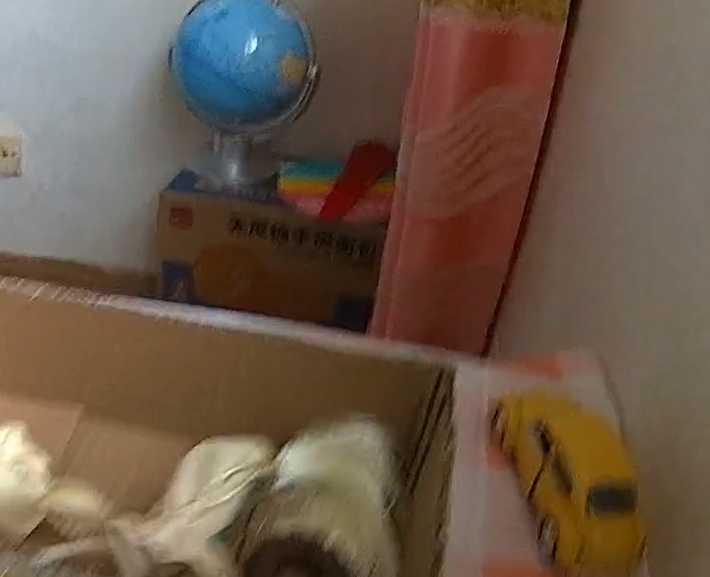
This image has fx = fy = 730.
the spot at pixel (435,286)/the spot at pixel (552,431) farther from lens = spot at pixel (435,286)
camera depth of the spot at pixel (282,177) (m) = 1.08
depth of the spot at pixel (341,318) (m) = 1.07
closer to viewer the spot at pixel (164,38) vs the spot at pixel (357,355) = spot at pixel (357,355)
distance from camera to the spot at pixel (576,189) (m) = 0.62
